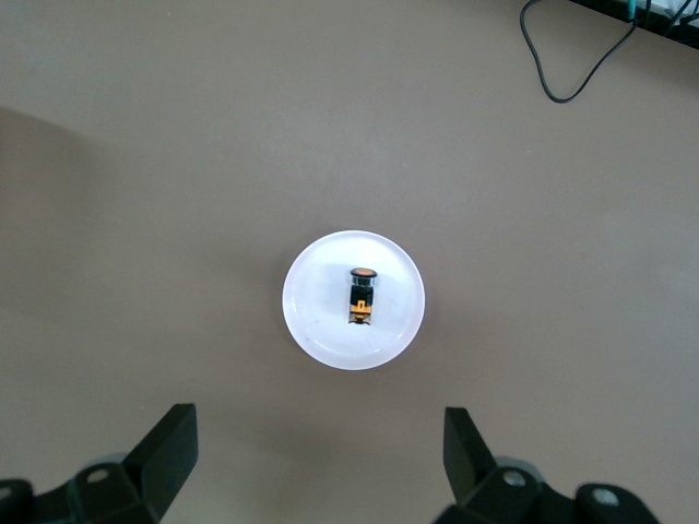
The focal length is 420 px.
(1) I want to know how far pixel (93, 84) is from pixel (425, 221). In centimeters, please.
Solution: A string stretched from pixel (93, 84) to pixel (425, 221) would measure 46.2 cm.
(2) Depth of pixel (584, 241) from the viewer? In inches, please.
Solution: From where the picture was taken, pixel (584, 241) is about 22.0 in away.
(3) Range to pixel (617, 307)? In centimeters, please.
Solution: Pixel (617, 307) lies at roughly 57.0 cm from the camera.
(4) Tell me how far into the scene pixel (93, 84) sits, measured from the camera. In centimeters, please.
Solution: Seen from the camera, pixel (93, 84) lies at a depth of 53.6 cm.
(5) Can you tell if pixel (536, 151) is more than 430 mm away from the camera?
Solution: yes
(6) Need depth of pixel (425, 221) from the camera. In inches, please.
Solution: The distance from the camera to pixel (425, 221) is 21.9 in.
